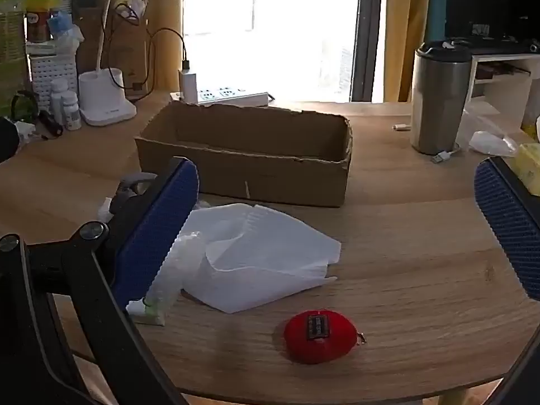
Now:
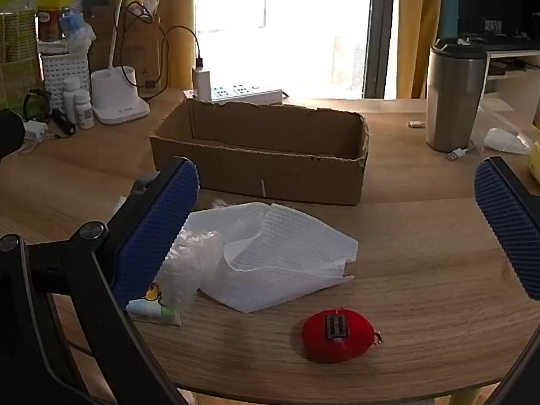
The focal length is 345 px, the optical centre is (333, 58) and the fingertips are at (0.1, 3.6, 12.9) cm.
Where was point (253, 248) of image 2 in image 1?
[235, 248]
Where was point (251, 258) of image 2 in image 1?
[233, 259]
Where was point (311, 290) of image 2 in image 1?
[293, 290]
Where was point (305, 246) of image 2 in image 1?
[287, 247]
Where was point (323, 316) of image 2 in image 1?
[305, 316]
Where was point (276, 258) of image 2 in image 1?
[258, 258]
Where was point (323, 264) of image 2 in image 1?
[305, 265]
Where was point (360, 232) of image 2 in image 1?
[343, 234]
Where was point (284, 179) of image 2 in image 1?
[267, 181]
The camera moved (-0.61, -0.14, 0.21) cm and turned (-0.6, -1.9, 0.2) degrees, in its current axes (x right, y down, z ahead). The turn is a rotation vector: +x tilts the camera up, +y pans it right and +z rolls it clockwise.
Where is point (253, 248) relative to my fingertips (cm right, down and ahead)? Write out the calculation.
Match in image 1: (235, 248)
Lens distortion: too large to triangulate
Depth by eye ≈ 24.0 cm
Right of the camera ≈ -6.4 cm
Down from the camera ≈ 15.1 cm
From the fingertips = (right, down, depth) - fingertips = (-6.4, 15.1, 24.0) - (0.1, 3.6, 12.9) = (-6.5, 11.5, 11.1) cm
Between the fingers? no
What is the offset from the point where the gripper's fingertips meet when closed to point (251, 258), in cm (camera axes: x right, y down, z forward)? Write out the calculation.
Match in image 1: (233, 259)
Lens distortion: too large to triangulate
Depth by eye ≈ 23.1 cm
Right of the camera ≈ -6.4 cm
Down from the camera ≈ 15.6 cm
From the fingertips = (right, down, depth) - fingertips = (-6.4, 15.6, 23.1) - (0.1, 3.6, 12.9) = (-6.5, 12.0, 10.2) cm
Between the fingers? no
